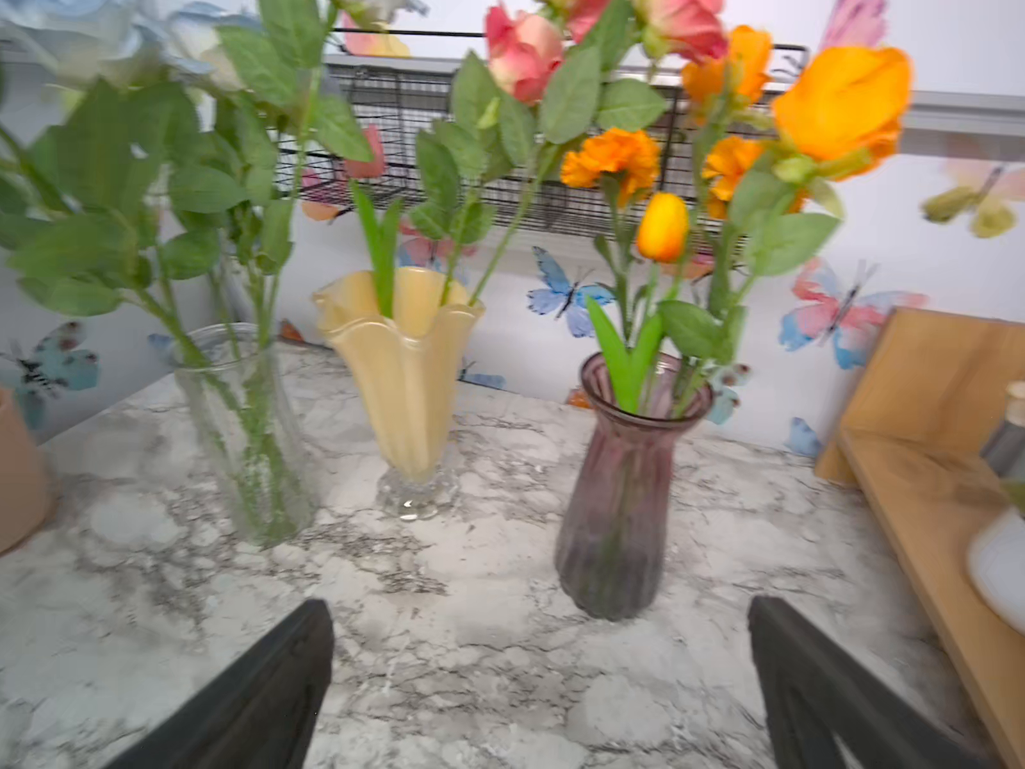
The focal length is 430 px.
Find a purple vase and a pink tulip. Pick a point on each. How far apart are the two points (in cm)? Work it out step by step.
Purple vase: at (611, 537), depth ~ 35.1 cm
Pink tulip: at (525, 41), depth ~ 31.1 cm
Difference across the image ~ 35.6 cm
Depth difference = 35.1 - 31.1 = 4.0 cm
Total distance = sqrt(difference across the image**2 + depth difference**2) = sqrt(35.6**2 + 4.0**2) = 35.8 cm
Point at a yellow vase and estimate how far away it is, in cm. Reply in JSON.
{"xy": [401, 354], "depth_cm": 34.5}
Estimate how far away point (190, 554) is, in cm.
42.2
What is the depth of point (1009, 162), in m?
0.440
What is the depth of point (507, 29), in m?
0.310
